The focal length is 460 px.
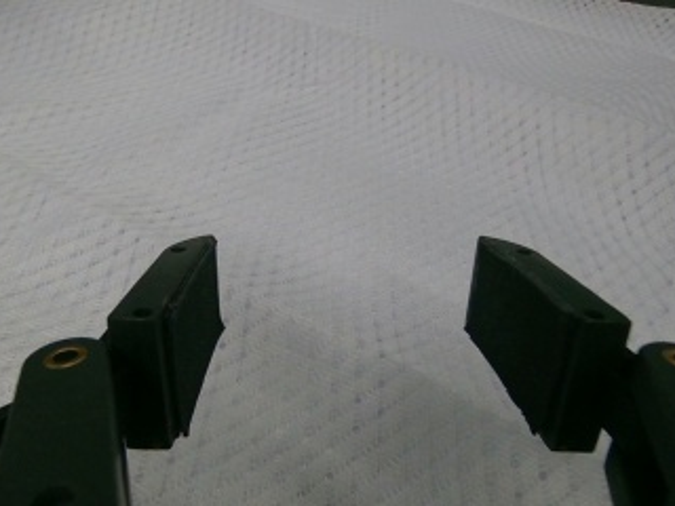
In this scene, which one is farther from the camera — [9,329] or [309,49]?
[309,49]

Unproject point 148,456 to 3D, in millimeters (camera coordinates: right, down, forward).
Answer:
(-46, 49, 108)

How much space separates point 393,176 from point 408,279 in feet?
0.168

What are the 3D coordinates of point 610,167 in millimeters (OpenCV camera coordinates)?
(108, -34, 189)

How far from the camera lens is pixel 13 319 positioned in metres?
0.127

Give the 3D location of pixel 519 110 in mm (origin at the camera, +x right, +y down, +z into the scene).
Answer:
(79, -62, 204)

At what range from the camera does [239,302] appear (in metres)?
0.138

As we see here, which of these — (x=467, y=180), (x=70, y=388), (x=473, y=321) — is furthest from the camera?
(x=467, y=180)

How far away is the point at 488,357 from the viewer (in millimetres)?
95

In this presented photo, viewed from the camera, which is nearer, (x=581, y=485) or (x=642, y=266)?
(x=581, y=485)

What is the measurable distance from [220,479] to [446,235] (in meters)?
0.107

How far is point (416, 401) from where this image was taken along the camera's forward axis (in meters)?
0.124

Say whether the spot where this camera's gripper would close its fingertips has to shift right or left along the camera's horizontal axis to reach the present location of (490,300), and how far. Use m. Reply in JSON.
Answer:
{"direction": "right", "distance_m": 0.030}

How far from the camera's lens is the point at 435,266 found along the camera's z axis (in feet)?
0.510

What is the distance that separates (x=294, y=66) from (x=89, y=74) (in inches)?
3.86

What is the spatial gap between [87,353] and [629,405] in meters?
0.079

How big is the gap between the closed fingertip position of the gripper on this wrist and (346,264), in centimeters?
4.0

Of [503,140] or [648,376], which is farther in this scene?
[503,140]

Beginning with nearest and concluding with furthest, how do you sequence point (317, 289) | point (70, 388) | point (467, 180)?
point (70, 388) → point (317, 289) → point (467, 180)

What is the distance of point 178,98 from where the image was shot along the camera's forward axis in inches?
8.03

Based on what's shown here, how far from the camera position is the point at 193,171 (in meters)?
0.174

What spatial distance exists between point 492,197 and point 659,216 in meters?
0.059

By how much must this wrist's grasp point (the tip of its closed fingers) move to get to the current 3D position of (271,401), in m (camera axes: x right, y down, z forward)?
(-0.018, 0.033, 0.007)

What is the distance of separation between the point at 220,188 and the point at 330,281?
0.189 feet

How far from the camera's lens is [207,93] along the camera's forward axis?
0.683ft

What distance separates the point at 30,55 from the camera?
0.705ft

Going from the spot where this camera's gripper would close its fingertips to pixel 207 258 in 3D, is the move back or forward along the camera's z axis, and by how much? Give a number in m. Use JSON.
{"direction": "back", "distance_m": 0.022}
